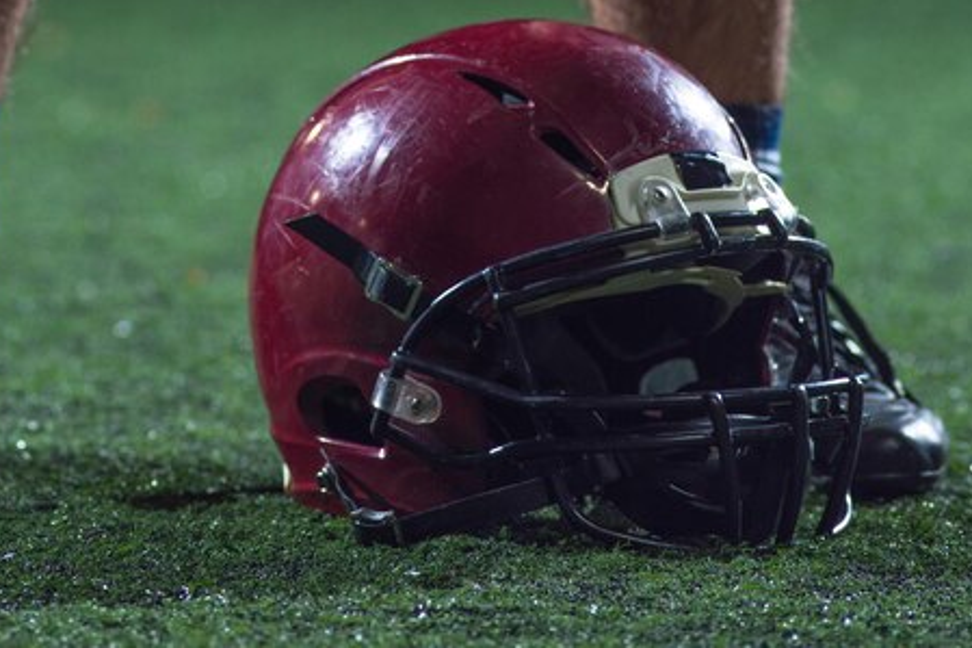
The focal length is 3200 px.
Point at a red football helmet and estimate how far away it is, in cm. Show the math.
Location: (542, 300)
Endpoints: (269, 196), (858, 421)
Apparent span = sqrt((858 - 269)^2 + (421 - 196)^2) = 631 px
Actual span ≈ 29.8 cm
Distance from the camera = focal length * actual span / apparent span = 3200 * 29.8 / 631 = 151.1 cm
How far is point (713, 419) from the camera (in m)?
1.458
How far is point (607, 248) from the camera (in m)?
1.460
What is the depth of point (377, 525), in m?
1.521
